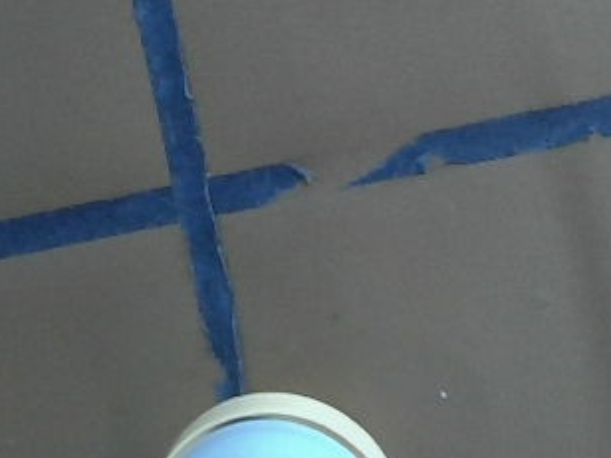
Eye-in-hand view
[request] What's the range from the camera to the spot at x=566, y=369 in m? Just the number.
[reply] 0.236
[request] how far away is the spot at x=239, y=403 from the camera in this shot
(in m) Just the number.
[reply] 0.237
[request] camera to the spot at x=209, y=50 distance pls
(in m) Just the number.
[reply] 0.235
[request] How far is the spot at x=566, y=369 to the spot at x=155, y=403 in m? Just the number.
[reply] 0.105
